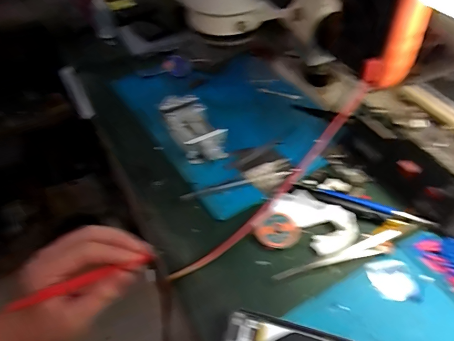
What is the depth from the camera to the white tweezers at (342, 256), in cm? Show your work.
Edges: (275, 279), (401, 232)
Actual size across the line of sight ≈ 14.7 cm
Apparent size = √((401 - 275)² + (279 - 232)²) = 134 px
Focal length ≈ 370 px
Distance from the camera = focal length × actual size / apparent size = 370 × 14.7 / 134 = 40.6 cm
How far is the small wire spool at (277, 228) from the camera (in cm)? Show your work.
Edges: (266, 214), (295, 244)
Actual size across the line of sight ≈ 4.8 cm
Apparent size = √((295 - 266)² + (244 - 214)²) = 42 px
Distance from the camera = focal length × actual size / apparent size = 370 × 4.8 / 42 = 42.3 cm
